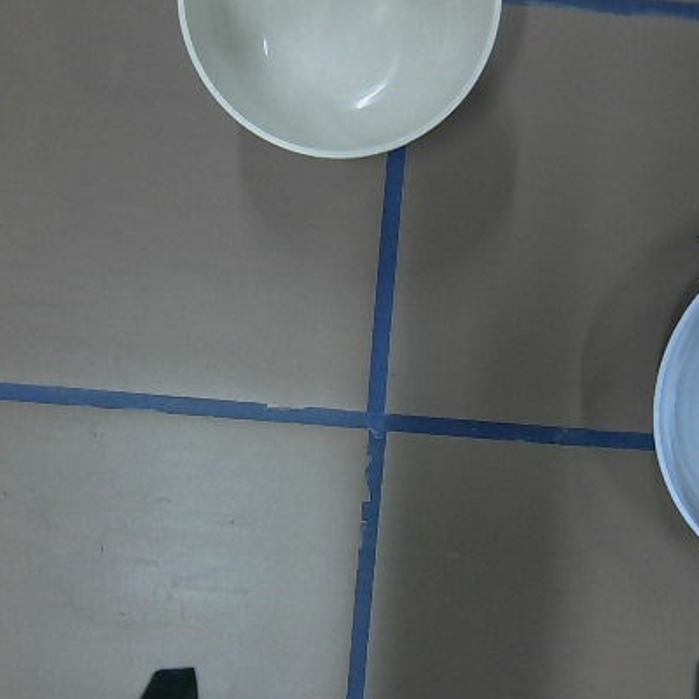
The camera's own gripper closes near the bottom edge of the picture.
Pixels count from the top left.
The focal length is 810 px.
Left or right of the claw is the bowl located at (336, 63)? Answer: left
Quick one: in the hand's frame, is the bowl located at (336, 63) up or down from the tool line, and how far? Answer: up: 20.2 cm
